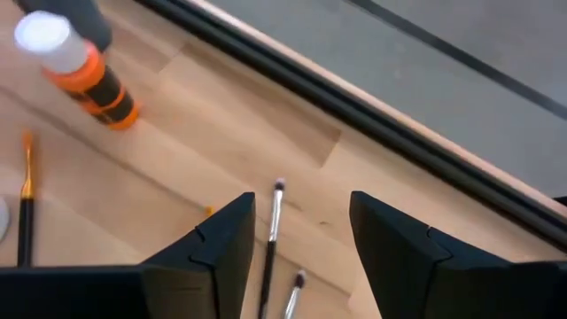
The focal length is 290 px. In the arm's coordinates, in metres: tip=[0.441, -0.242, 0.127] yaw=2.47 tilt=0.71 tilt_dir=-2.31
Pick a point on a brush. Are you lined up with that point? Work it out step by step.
Brush: pixel (273, 235)
Where the gripper would land, going straight down: (285, 236)
Offset right in the image ≈ -0.011 m
Offset up in the image ≈ 0.001 m
Image right, in the arm's axes = (cos(yaw), sin(yaw)) = (cos(2.47), sin(2.47)) = (-0.783, 0.622)
Image up, in the arm's axes = (-sin(yaw), cos(yaw)) = (-0.622, -0.783)
Move = offset right × image right + offset up × image up = -0.011 × (-0.783, 0.622) + 0.001 × (-0.622, -0.783) = (0.008, -0.008) m
New position = tip + move = (0.441, -0.242) + (0.008, -0.008) = (0.449, -0.250) m
Distance to move = √(0.008² + (-0.008)²) = 0.011 m
Lined up (within 0.02 m)? 0.011 < 0.02, so yes
